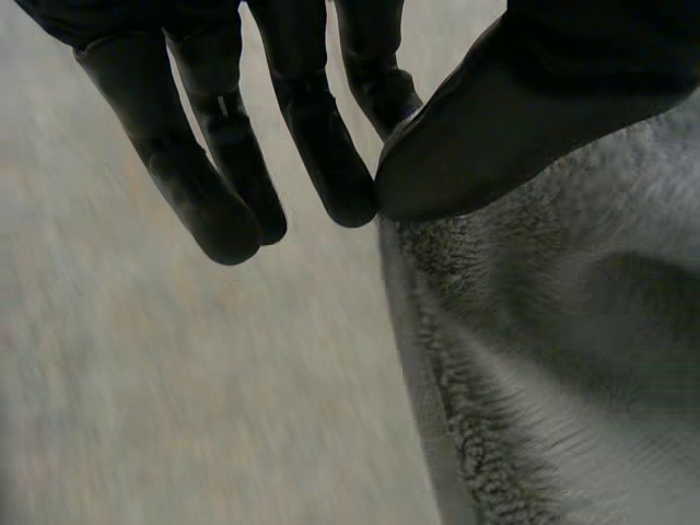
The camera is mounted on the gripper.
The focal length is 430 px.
Query: Tell me the distance between the camera and pixel <223, 386>.
1. 0.368 metres
2. 0.889 metres
3. 0.572 metres
Result: 3
Query: Checking: how far is pixel <188, 381> from pixel <358, 373>?
1. 0.691 metres
2. 0.329 metres
3. 0.477 metres
4. 0.227 metres
Result: 4
Query: What is the depth value of pixel <170, 415>?
1. 1.890 metres
2. 0.559 metres
3. 1.028 metres
Result: 2
Query: Let me know the depth of pixel <31, 345>.
1. 2.588 metres
2. 1.204 metres
3. 0.560 metres
4. 5.566 metres
Result: 3
